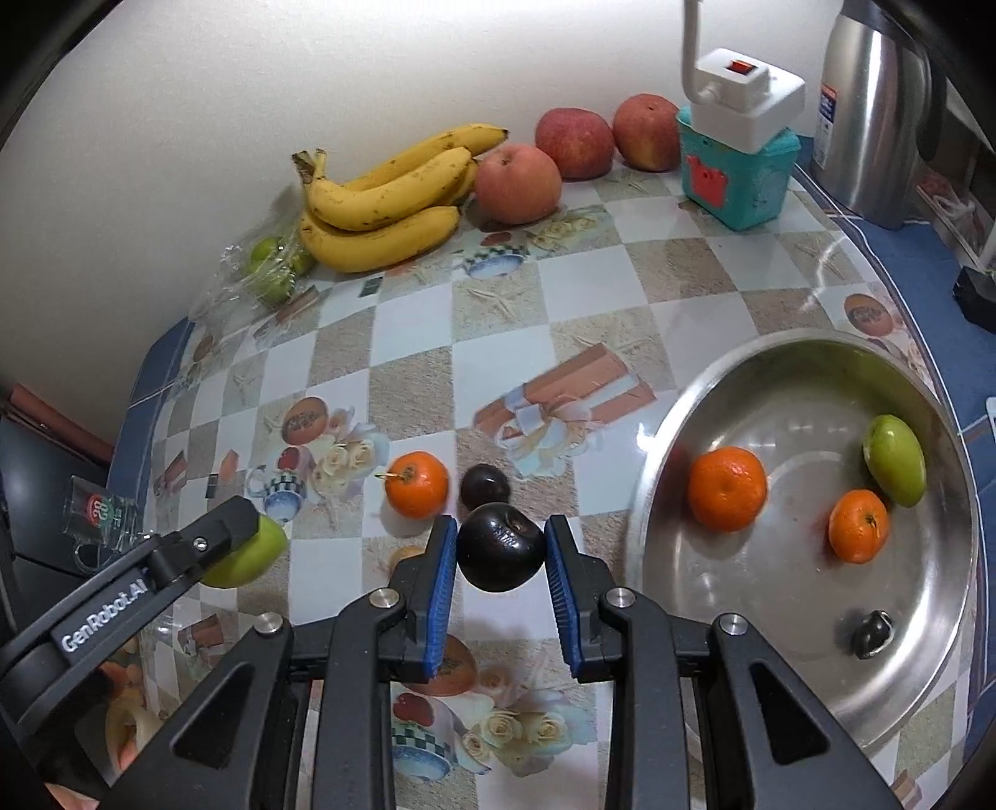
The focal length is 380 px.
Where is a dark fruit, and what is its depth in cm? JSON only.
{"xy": [499, 546], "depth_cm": 11.0}
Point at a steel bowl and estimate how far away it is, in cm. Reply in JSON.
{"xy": [797, 397], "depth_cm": 16.3}
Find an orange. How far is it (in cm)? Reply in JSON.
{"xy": [728, 482], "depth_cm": 14.0}
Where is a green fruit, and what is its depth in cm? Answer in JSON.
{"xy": [267, 544], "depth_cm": 13.8}
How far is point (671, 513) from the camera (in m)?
0.16
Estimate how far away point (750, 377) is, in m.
0.16
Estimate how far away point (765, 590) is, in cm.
14.1
